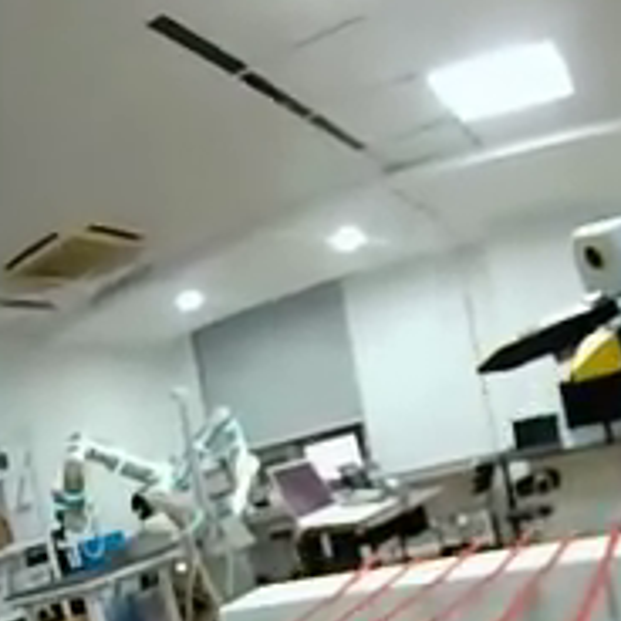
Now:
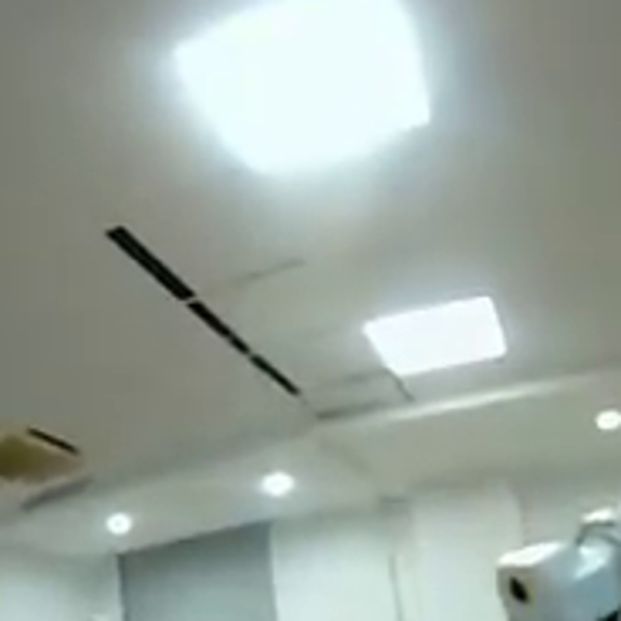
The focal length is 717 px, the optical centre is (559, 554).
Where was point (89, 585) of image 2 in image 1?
[165, 364]
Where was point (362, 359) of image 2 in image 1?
[427, 108]
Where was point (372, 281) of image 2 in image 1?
[430, 33]
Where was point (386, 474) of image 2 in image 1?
[458, 219]
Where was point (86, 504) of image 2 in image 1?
[154, 287]
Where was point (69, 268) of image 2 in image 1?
[113, 64]
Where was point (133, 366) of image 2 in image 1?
[190, 145]
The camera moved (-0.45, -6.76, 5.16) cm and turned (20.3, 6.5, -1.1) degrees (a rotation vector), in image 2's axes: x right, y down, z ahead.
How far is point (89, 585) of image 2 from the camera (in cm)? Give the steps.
Match in image 1: (165, 364)
Lens distortion: too large to triangulate
Depth by eye ≈ 529.9 cm
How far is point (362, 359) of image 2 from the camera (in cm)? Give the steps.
Match in image 1: (427, 108)
Lens distortion: too large to triangulate
Depth by eye ≈ 340.7 cm
